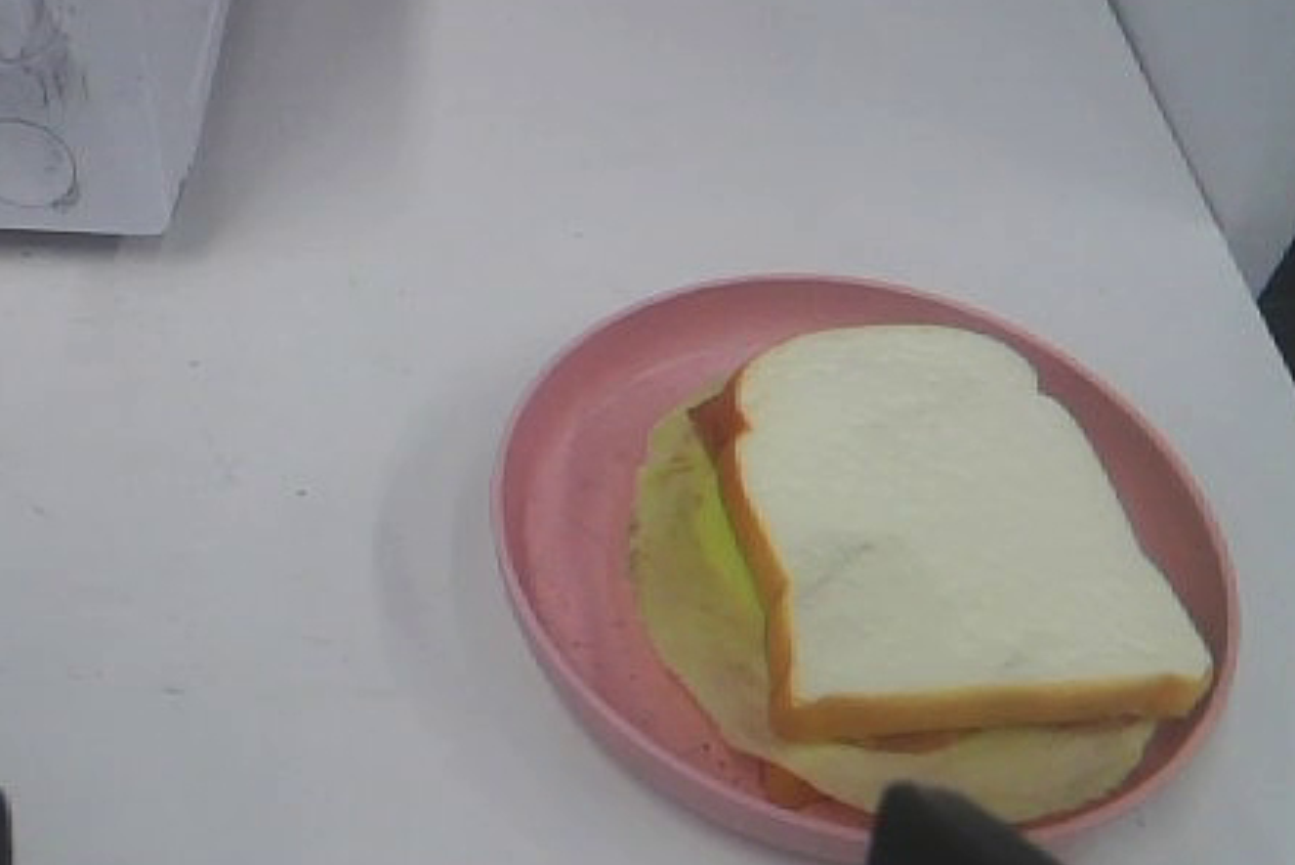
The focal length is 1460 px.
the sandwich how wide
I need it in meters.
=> 0.129 m or so.
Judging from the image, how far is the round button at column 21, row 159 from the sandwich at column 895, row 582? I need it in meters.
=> I'd say 0.310 m.
